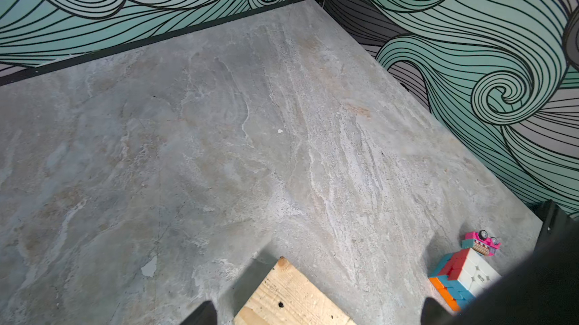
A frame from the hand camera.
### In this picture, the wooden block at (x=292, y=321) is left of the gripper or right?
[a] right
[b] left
[b]

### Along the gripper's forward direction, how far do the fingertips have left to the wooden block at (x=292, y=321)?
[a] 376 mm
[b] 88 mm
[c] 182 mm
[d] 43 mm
[b]

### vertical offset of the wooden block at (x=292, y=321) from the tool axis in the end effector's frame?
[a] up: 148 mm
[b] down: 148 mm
[b]

